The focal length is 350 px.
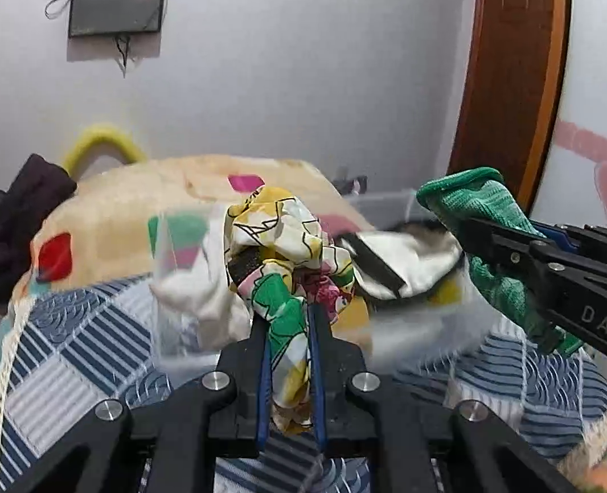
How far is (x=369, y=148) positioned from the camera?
2.018 m

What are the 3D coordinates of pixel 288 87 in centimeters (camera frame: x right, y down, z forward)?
(-7.1, -77.7, 159.6)

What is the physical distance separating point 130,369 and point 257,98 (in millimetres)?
1545

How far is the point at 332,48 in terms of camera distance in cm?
157.9

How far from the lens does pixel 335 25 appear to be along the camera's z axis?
4.989 ft

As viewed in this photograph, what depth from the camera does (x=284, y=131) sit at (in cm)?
171.3

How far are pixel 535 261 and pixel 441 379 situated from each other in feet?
0.571

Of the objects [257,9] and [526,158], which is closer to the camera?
[257,9]

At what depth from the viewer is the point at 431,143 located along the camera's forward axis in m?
2.239

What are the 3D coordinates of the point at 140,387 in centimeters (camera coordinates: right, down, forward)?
(-12.0, 10.8, 22.7)

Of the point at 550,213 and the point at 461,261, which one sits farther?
the point at 550,213

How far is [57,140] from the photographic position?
3.938 ft

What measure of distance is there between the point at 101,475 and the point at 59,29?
1.618 metres

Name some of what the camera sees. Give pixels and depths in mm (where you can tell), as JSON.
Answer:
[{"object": "blue-and-white patterned table cover", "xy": [76, 360], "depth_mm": 232}, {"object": "clear plastic bin", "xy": [176, 318]}]

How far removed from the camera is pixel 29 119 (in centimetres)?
108.5

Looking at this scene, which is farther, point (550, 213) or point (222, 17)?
point (222, 17)

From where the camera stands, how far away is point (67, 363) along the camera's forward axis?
0.745ft

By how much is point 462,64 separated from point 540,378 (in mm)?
2326
